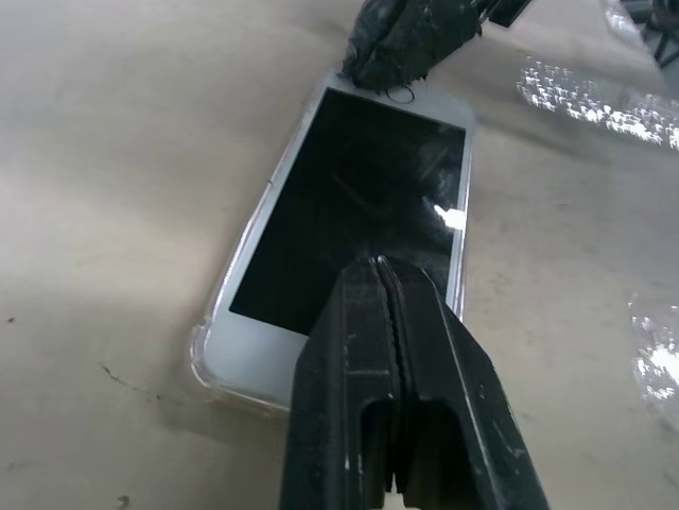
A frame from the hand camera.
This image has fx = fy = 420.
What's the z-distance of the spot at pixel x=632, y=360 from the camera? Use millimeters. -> 113 millimeters
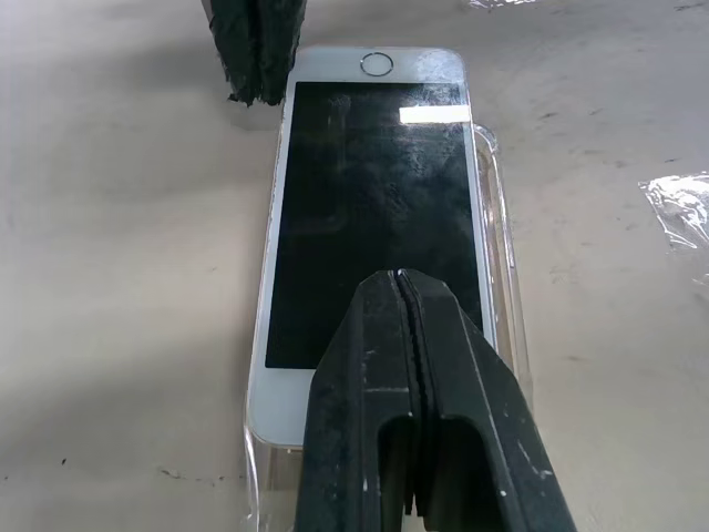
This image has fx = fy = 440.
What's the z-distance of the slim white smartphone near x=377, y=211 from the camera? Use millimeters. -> 112 millimeters
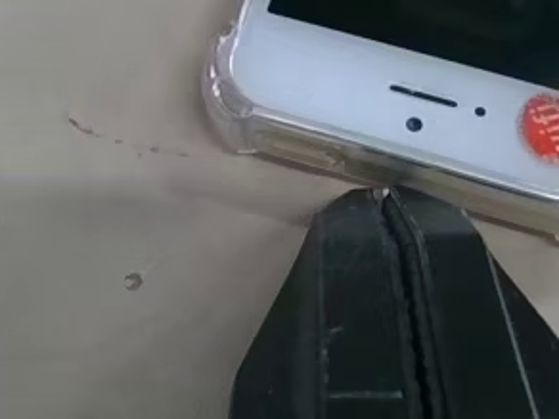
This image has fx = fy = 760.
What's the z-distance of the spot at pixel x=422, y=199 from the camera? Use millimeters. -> 92 millimeters
